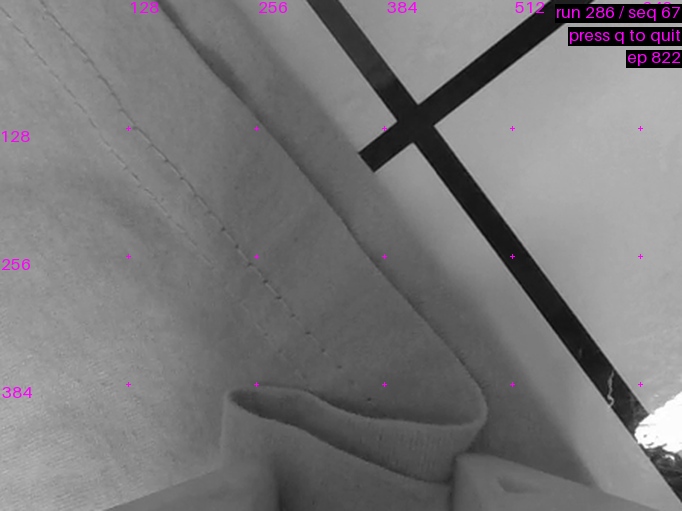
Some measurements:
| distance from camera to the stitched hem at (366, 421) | 4 inches |
